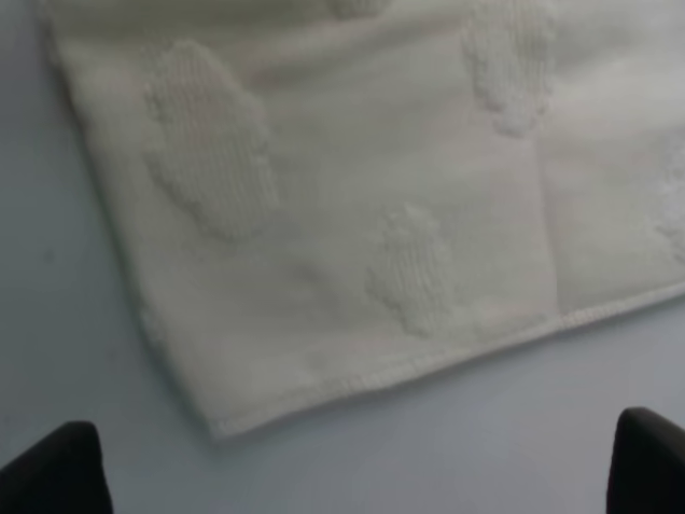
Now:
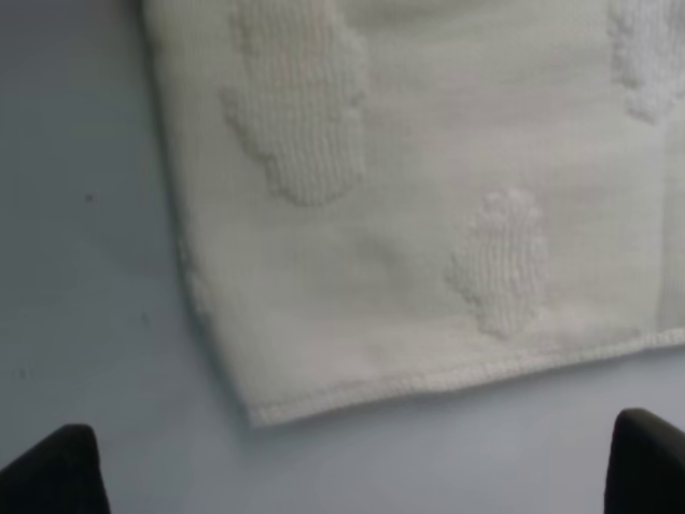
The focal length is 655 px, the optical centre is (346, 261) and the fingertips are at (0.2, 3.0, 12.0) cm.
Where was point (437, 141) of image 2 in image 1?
[336, 174]
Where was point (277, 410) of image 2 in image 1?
[234, 422]
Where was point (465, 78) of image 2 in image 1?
[351, 119]
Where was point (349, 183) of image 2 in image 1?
[268, 218]
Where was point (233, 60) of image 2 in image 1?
[151, 129]
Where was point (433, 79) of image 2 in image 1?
[323, 123]
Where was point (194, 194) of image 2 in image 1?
[136, 244]
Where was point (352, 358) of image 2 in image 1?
[294, 369]
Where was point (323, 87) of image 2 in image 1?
[232, 142]
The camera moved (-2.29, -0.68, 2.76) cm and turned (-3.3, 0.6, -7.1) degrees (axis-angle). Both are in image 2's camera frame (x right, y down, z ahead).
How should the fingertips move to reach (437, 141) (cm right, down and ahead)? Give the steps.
Same point in image 1: (336, 174)
Lens distortion: small
Without the rotation = (336, 174) rotated by (3.3, -0.6, 7.1) degrees = (342, 134)
Parallax in x = 342 − 437 = -95 px
Pixels from centre = 342 − 346 = -4 px
Depth = (focal length × move right − pixels from centre × move ahead) ÷ parallax = (655 × (-2.29) − (-4) × 2.76) ÷ (-95) = (-1499.95 − (-11.04)) ÷ (-95) = -1488.91 ÷ (-95) = 15.7 cm
Right of the camera = (x − centre x) × depth ÷ focal length = (437 − 346) × 15.7 ÷ 655 = 2.2 cm
Down from the camera = (y − centre y) × depth ÷ focal length = (141 − 261) × 15.7 ÷ 655 = -2.9 cm
From the fingertips = (right, down, depth) − fingertips = (2.2, -2.9, 15.7) − (0.2, 3.0, 12.0) = (2.0, -5.9, 3.7) cm
If I closed now, would that point be between the fingertips? no
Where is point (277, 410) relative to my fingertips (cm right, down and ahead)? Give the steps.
Same point in image 1: (234, 422)
Lens distortion: small
Without the rotation = (234, 422) rotated by (3.3, -0.6, 7.1) degrees = (212, 368)
Parallax in x = 212 − 277 = -65 px
Pixels from centre = 212 − 346 = -134 px
Depth = (focal length × move right − pixels from centre × move ahead) ÷ parallax = (655 × (-2.29) − (-134) × 2.76) ÷ (-65) = (-1499.95 − (-369.84)) ÷ (-65) = -1130.11 ÷ (-65) = 17.4 cm
Right of the camera = (x − centre x) × depth ÷ focal length = (277 − 346) × 17.4 ÷ 655 = -1.8 cm
Down from the camera = (y − centre y) × depth ÷ focal length = (410 − 261) × 17.4 ÷ 655 = 4.0 cm
From the fingertips = (right, down, depth) − fingertips = (-1.8, 4.0, 17.4) − (0.2, 3.0, 12.0) = (-2.0, 1.0, 5.4) cm
If I closed now, would that point be between the fingertips? no
